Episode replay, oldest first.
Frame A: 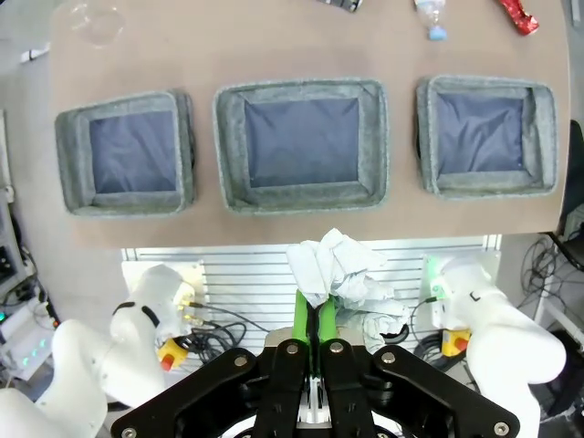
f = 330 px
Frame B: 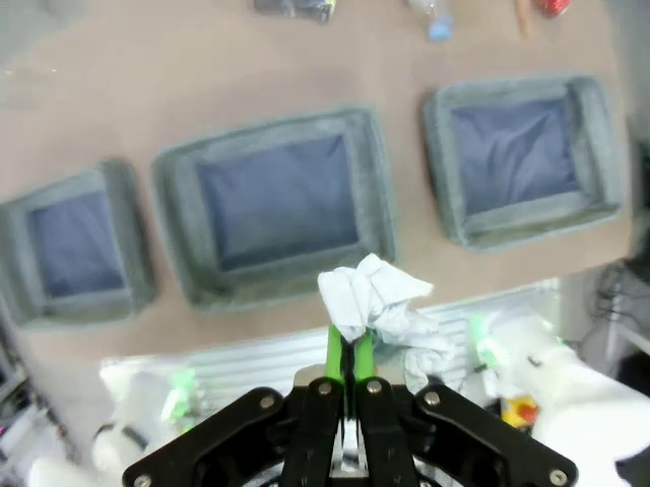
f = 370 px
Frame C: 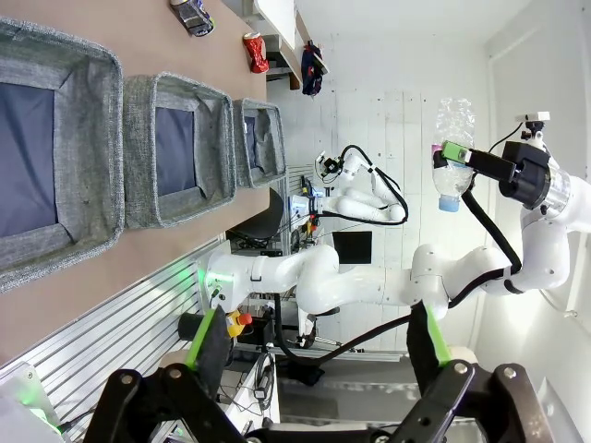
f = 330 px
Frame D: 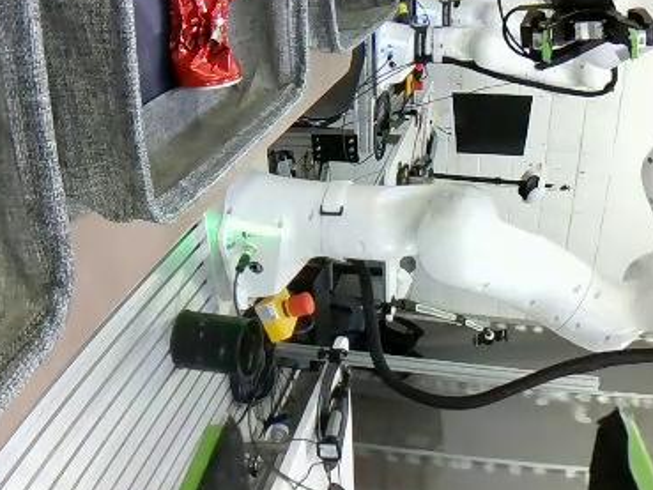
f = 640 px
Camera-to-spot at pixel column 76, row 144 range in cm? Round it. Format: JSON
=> {"estimate_cm": 32}
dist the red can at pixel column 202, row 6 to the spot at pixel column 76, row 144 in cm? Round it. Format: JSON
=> {"estimate_cm": 18}
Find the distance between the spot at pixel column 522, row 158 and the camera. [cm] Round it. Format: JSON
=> {"estimate_cm": 317}
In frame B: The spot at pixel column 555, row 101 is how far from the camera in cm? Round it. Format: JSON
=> {"estimate_cm": 47}
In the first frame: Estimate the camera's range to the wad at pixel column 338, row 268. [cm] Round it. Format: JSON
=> {"estimate_cm": 14}
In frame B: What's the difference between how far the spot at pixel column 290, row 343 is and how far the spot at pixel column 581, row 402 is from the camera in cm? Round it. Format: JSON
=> {"estimate_cm": 30}
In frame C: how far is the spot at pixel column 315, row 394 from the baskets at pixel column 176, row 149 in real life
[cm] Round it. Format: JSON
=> {"estimate_cm": 347}
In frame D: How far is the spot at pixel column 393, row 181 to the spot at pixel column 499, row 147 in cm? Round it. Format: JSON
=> {"estimate_cm": 104}
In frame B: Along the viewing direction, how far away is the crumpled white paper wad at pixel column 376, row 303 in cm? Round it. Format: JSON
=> {"estimate_cm": 14}
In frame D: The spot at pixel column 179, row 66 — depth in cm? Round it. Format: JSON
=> {"estimate_cm": 45}
